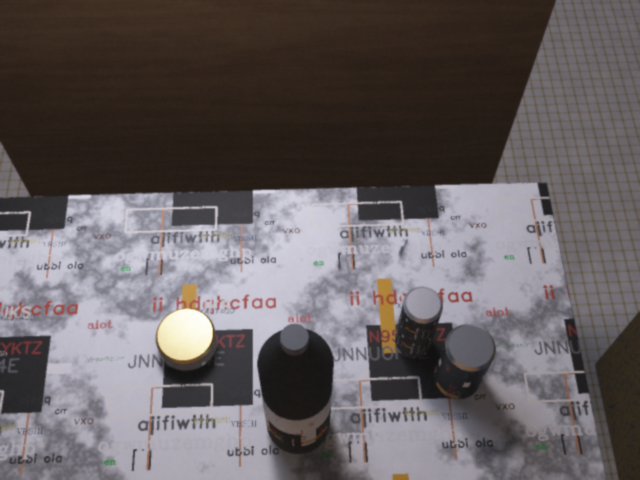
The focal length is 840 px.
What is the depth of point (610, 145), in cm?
249.2
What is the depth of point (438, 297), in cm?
110.8
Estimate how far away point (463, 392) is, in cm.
114.9
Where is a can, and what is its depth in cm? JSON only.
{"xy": [186, 339], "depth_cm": 118.2}
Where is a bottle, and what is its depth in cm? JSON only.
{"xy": [296, 388], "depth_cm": 92.7}
